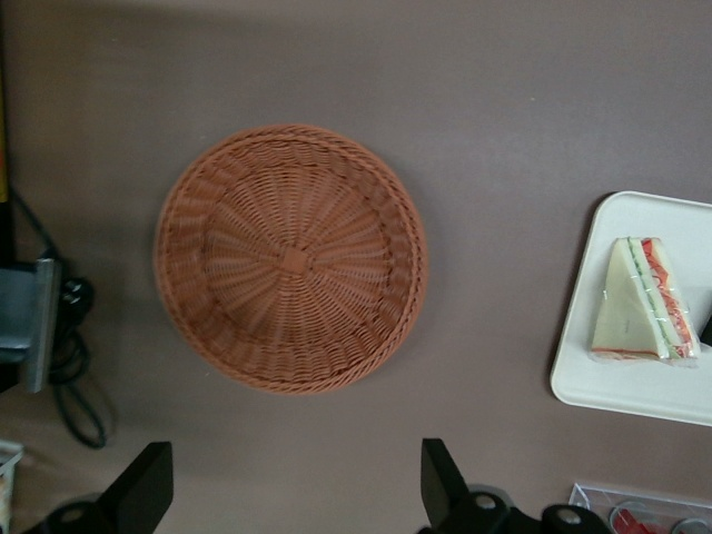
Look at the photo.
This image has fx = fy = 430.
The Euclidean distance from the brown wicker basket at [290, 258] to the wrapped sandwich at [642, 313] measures 38.9 cm.
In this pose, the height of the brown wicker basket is 5.9 cm.
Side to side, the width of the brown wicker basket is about 28.7 cm.
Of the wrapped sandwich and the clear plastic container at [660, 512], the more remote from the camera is the clear plastic container.
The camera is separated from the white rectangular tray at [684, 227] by 49.6 cm.
